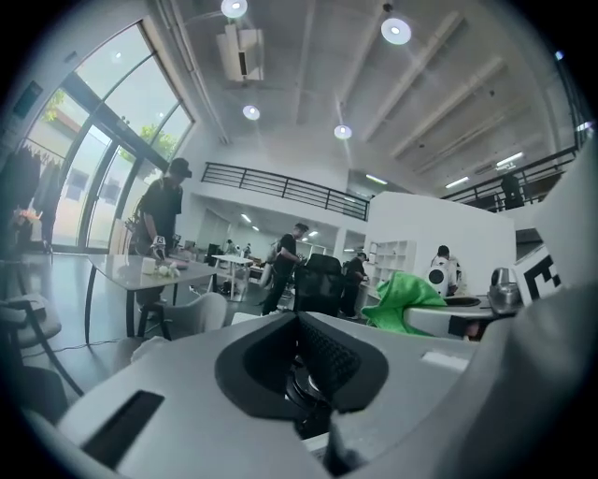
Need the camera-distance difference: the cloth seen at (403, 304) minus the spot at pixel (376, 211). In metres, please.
-3.89 m
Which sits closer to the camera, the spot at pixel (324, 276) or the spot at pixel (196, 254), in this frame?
the spot at pixel (324, 276)
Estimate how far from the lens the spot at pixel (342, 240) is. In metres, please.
4.39 m
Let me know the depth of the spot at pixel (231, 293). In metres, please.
2.34 m
